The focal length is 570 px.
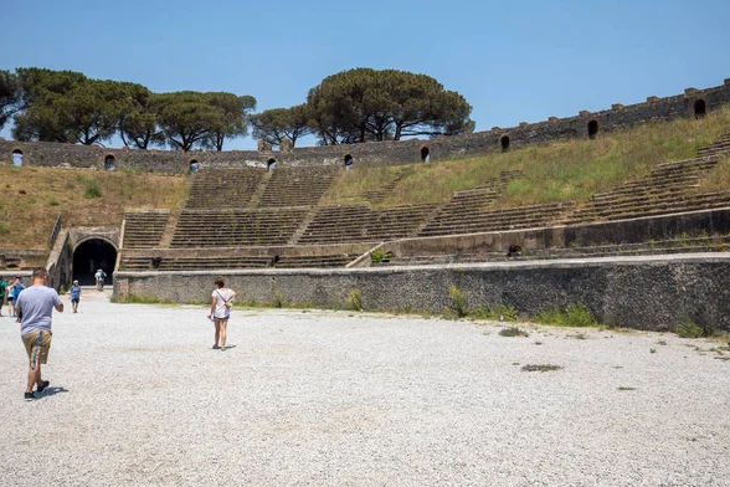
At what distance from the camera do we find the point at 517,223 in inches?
804

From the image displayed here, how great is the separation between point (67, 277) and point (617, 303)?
2787 cm

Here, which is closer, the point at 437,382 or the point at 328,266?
the point at 437,382

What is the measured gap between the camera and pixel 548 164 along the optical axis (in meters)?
27.8

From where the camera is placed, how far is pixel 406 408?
4.99 metres

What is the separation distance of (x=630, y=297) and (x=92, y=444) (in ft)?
25.5

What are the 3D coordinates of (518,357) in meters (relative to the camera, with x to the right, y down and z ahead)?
(1.94, 1.44, 7.23)

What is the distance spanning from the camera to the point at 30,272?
921 inches

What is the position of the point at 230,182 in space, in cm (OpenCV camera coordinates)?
(-893, -408, 3793)

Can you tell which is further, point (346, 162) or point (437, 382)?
point (346, 162)

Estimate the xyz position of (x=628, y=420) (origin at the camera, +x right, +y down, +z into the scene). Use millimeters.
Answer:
(1995, 1338, 4320)

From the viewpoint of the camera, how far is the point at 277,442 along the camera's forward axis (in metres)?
4.15

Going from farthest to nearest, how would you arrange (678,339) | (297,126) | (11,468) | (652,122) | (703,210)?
(297,126)
(652,122)
(703,210)
(678,339)
(11,468)

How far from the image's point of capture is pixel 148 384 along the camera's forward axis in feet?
20.8

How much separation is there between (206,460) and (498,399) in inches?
104

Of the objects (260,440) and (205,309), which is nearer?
(260,440)

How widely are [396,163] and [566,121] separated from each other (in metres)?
11.2

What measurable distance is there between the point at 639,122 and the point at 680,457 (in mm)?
29532

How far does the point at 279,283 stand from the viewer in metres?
17.3

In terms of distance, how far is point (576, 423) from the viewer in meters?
4.33

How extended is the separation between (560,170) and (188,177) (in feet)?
82.7

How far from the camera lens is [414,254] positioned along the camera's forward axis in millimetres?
21293

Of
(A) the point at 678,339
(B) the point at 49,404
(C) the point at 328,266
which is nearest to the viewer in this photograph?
(B) the point at 49,404
